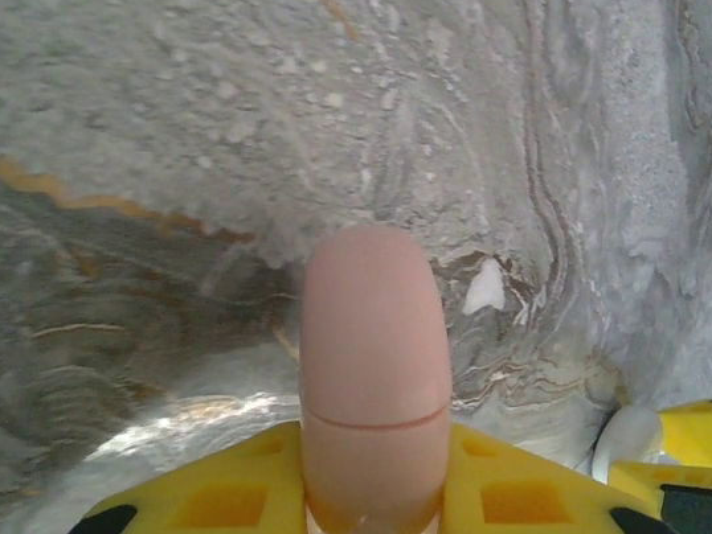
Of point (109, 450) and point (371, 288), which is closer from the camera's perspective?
point (371, 288)

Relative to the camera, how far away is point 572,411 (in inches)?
9.19

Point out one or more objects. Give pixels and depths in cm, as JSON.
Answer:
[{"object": "pink charging case", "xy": [375, 365], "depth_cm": 6.5}]

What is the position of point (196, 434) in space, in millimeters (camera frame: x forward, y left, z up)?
(106, 33, -34)

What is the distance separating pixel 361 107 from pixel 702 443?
280 millimetres

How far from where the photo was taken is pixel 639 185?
0.728 feet

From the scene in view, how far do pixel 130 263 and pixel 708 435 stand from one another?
308mm

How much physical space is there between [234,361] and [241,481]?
0.04 metres

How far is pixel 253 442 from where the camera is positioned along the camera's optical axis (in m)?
0.08

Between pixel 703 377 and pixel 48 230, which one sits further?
pixel 703 377

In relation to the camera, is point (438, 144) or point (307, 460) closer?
point (307, 460)

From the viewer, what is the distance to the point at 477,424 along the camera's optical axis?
0.589 ft

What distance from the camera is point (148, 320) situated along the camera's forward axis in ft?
0.31

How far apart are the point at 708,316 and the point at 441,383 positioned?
14.44 inches

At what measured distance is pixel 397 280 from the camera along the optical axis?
0.07 m

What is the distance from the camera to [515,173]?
0.517 ft

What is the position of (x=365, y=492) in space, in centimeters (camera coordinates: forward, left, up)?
(6.3, -0.1, -2.7)

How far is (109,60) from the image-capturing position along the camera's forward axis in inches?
3.13
